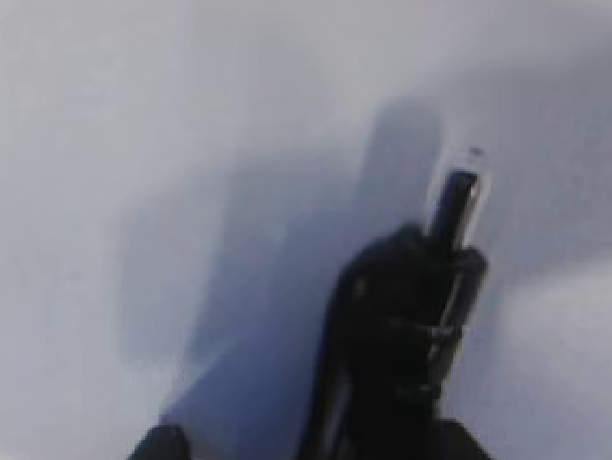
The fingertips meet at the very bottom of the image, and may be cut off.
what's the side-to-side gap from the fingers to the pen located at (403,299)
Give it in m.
right by 0.012 metres
